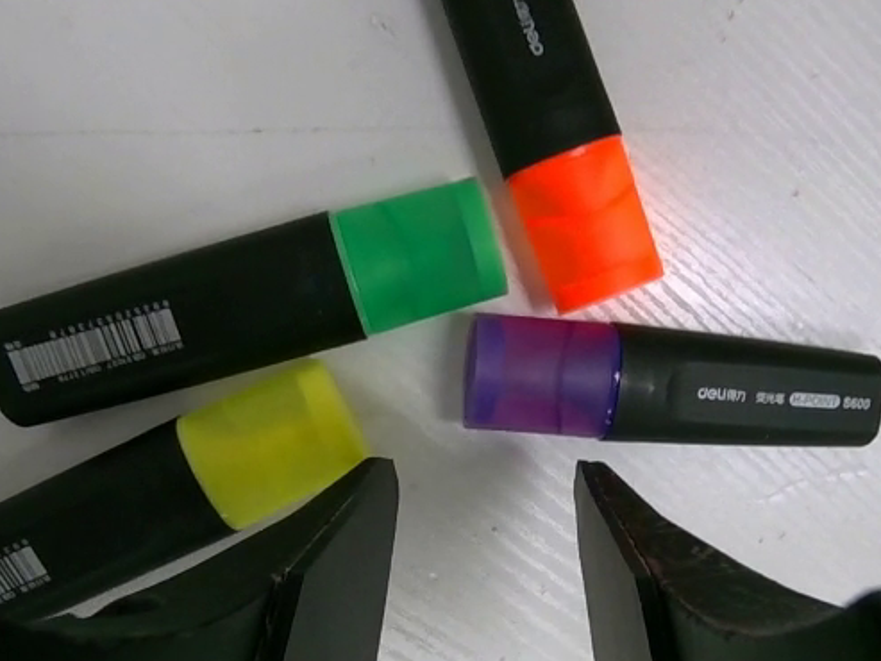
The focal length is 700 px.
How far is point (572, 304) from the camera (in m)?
0.154
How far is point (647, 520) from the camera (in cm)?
10.5
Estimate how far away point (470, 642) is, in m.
0.174
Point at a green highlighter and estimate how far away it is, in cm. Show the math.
Pixel: (301, 288)
Edge pixels: (221, 243), (257, 367)
Size in the image = √((257 − 221)² + (367 − 243)²) = 129 px
Actual size ≈ 2.6 cm
Distance = focal length × actual size ÷ size in the image = 700 × 2.6 ÷ 129 = 14.1 cm
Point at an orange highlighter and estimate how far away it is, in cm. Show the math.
Pixel: (511, 13)
Edge pixels: (490, 139), (606, 97)
Size in the image = √((606 − 490)² + (139 − 97)²) = 123 px
Actual size ≈ 2.6 cm
Distance = focal length × actual size ÷ size in the image = 700 × 2.6 ÷ 123 = 14.8 cm
